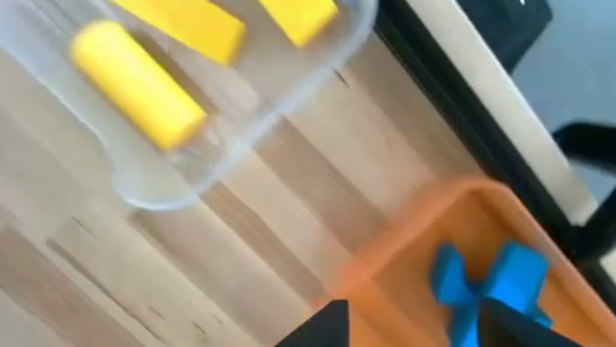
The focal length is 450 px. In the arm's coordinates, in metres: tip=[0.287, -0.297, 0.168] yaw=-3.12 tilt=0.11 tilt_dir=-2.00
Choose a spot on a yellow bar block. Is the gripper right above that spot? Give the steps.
Yellow bar block: pixel (110, 57)
Going straight down, the gripper lands at: (378, 197)
Error right in the picture ≈ -0.133 m
Error up in the picture ≈ 0.076 m
Picture right, in the arm's axes = (cos(yaw), sin(yaw)) = (cos(-3.12), sin(-3.12)) = (-1.000, -0.022)
Picture up, in the arm's axes = (-sin(yaw), cos(yaw)) = (0.022, -1.000)
Move = error right × picture right + error up × picture up = -0.133 × (-1.000, -0.022) + 0.076 × (0.022, -1.000) = (0.135, -0.073) m
Target = tip + move = (0.287, -0.297) + (0.135, -0.073) = (0.422, -0.370) m
Distance to move = √(0.135² + (-0.073)²) = 0.153 m
Lined up (within 0.02 m)? 0.153 ≥ 0.02, so no
